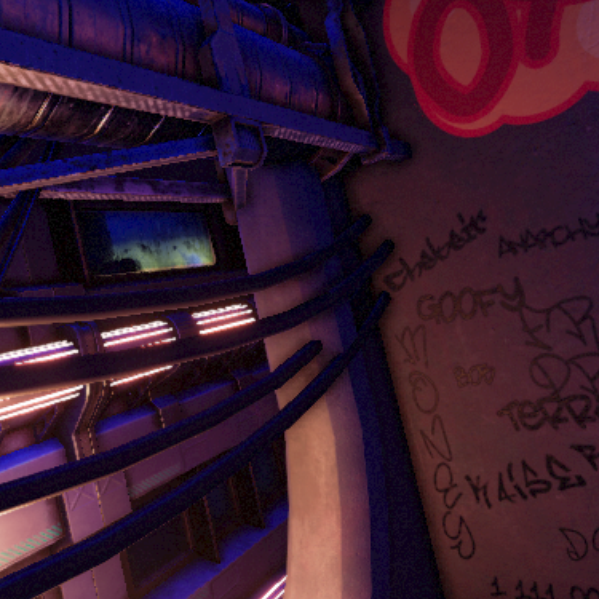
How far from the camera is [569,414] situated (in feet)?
20.0

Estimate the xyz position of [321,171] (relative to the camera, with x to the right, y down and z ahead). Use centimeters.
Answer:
(27, -164, 645)

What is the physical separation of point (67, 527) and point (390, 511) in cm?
404

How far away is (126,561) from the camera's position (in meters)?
7.56

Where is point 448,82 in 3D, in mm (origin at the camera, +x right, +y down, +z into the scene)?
(1849, -2730, 6350)

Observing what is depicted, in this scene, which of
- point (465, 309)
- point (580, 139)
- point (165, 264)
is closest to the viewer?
point (580, 139)

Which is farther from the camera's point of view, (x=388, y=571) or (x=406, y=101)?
(x=406, y=101)

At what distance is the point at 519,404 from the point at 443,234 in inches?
91.2

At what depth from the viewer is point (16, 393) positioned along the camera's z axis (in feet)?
9.31

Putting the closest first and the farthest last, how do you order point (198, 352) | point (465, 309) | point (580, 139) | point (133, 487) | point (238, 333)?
point (198, 352) → point (238, 333) → point (580, 139) → point (465, 309) → point (133, 487)

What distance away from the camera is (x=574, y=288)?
589 cm

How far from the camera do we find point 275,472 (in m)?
10.7

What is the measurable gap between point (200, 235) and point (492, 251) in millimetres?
5881

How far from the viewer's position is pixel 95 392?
6529mm

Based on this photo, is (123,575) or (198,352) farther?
(123,575)

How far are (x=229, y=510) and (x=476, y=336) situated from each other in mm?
5717

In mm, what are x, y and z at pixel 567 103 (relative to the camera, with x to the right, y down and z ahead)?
(2959, -2184, 5659)

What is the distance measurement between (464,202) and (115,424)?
580 cm

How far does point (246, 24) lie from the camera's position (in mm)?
6103

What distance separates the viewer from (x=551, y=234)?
5938 millimetres

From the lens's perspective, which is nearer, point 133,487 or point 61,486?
point 61,486

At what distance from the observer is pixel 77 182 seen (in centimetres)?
487

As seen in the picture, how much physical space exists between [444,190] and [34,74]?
5.10 metres
